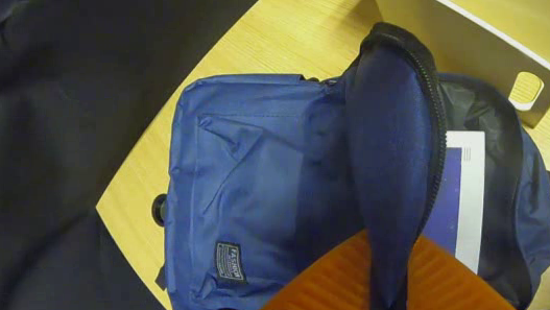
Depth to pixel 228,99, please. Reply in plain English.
37.5 cm, roughly.
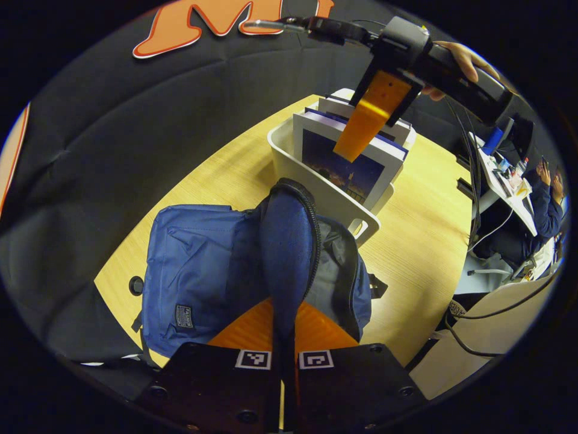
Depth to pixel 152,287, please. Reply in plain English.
25.2 cm, roughly.
